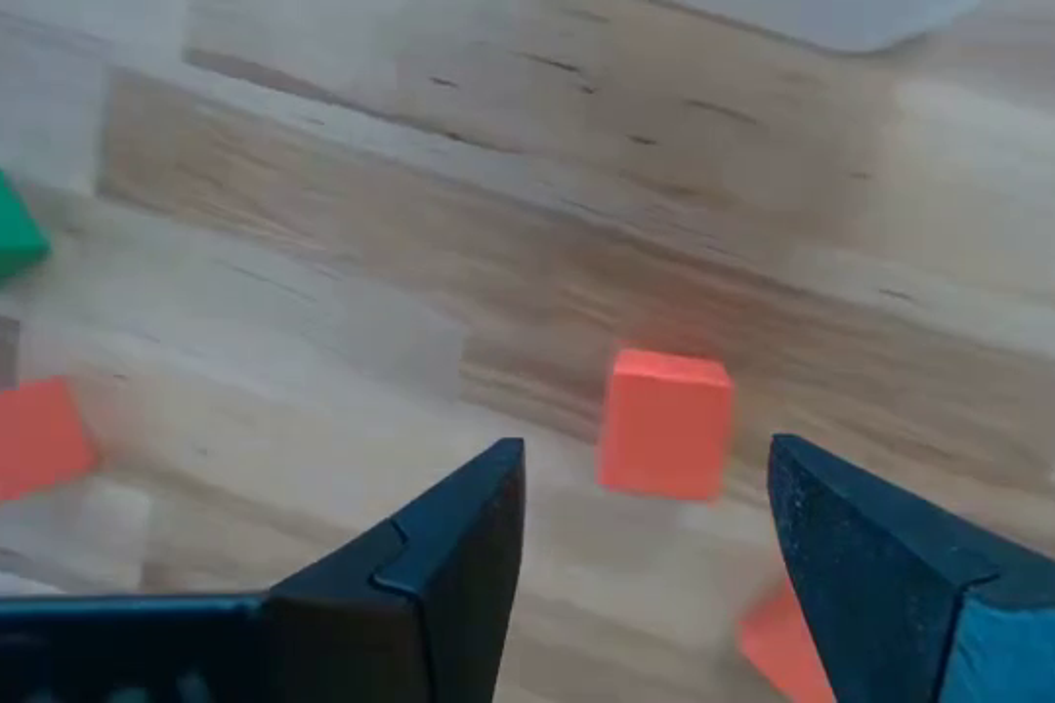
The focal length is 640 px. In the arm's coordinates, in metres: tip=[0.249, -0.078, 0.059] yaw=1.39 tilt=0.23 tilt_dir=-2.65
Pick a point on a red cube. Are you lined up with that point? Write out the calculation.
Red cube: at (665, 422)
Where the gripper would land: (663, 399)
Error right in the picture ≈ 0.000 m
Error up in the picture ≈ -0.006 m
Picture right, in the arm's axes = (cos(yaw), sin(yaw)) = (cos(1.39), sin(1.39)) = (0.180, 0.984)
Picture up, in the arm's axes = (-sin(yaw), cos(yaw)) = (-0.984, 0.180)
Move = error right × picture right + error up × picture up = 0.000 × (0.180, 0.984) + (-0.006) × (-0.984, 0.180) = (0.006, -0.001) m
New position = tip + move = (0.249, -0.078) + (0.006, -0.001) = (0.255, -0.079) m
Length of the move = √(0.006² + (-0.001)²) = 0.006 m
Lined up (within 0.02 m)? 0.006 < 0.02, so yes
